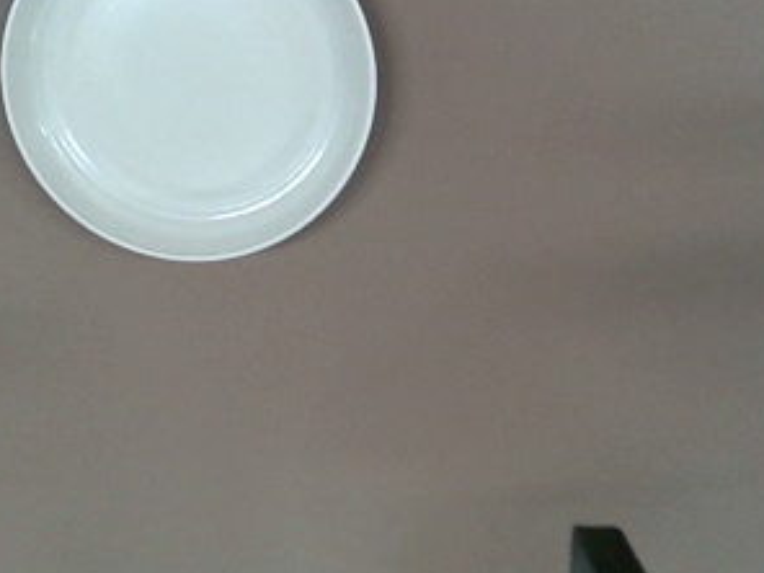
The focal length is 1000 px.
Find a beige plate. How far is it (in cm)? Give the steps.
Pixel: (192, 73)
Edge pixels: (1, 77), (378, 77)
Size in the image = 378 − 1 = 377 px
Real size ≈ 20.0 cm
Distance from the camera = focal length × real size ÷ size in the image = 1000 × 20.0 ÷ 377 = 53.1 cm
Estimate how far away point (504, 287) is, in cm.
58.2
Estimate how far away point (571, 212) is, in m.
0.57
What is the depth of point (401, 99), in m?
0.55
